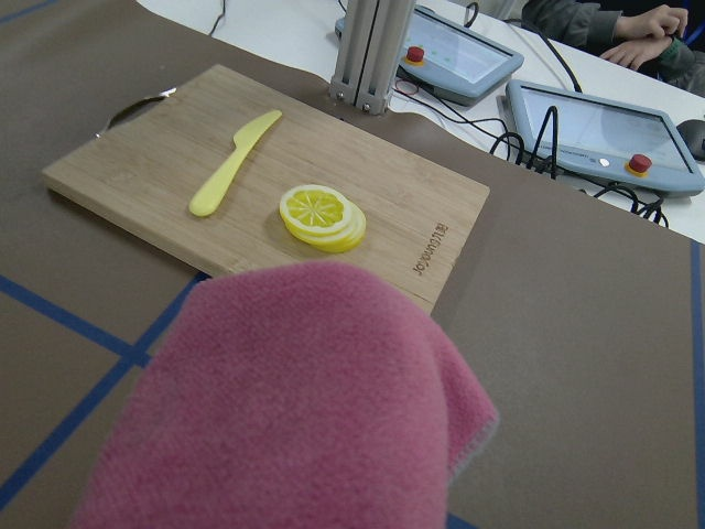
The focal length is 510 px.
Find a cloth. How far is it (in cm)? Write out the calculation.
Pixel: (302, 399)
Edges: (132, 395), (486, 395)
Size in pixels = 486 − 132 = 354 px
Actual size ≈ 9.6 cm
Depth = focal length × actual size ÷ size in pixels = 510 × 9.6 ÷ 354 = 13.8 cm
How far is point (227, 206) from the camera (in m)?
0.42
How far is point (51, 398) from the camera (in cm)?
31.0
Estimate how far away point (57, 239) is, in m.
0.39
